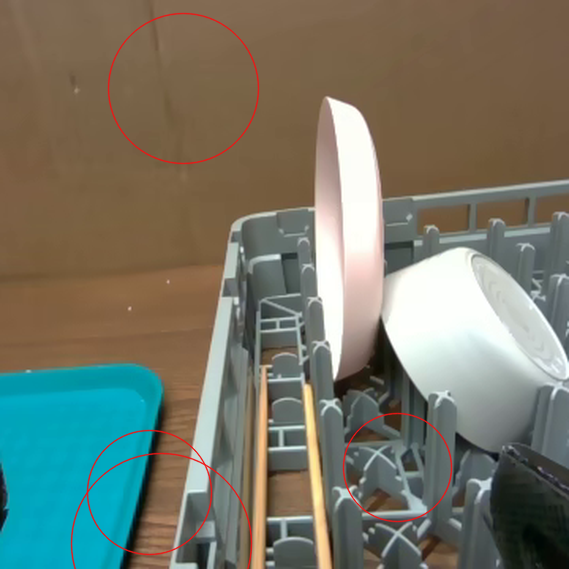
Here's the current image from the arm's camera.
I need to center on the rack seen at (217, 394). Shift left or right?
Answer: left
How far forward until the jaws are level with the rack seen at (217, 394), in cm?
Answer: 13.3 centimeters
